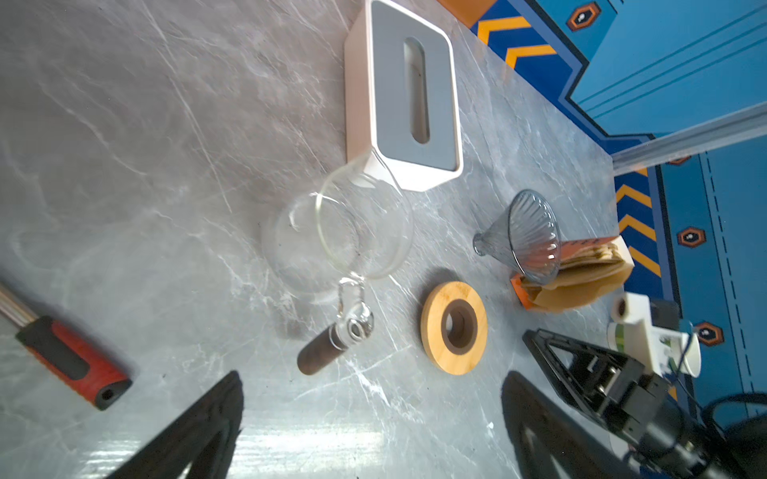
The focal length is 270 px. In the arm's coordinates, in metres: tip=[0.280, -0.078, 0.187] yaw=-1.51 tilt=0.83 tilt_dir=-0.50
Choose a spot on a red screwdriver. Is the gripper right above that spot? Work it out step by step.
Red screwdriver: pixel (70, 360)
Going straight down, the gripper lands at: (273, 333)
Error right in the picture ~ -0.124 m
Error up in the picture ~ -0.006 m
Picture right, in the arm's axes = (cos(yaw), sin(yaw)) = (cos(-1.51), sin(-1.51)) = (0.061, -0.998)
Picture up, in the arm's axes = (-sin(yaw), cos(yaw)) = (0.998, 0.061)
Move = error right * picture right + error up * picture up = -0.124 * (0.061, -0.998) + (-0.006) * (0.998, 0.061) = (-0.014, 0.123) m
Goal = tip + move = (0.280, -0.078) + (-0.014, 0.123) = (0.266, 0.045) m
Length of the move = sqrt((-0.014)**2 + 0.123**2) = 0.124 m
Lined up (within 0.02 m)? 0.124 >= 0.02, so no
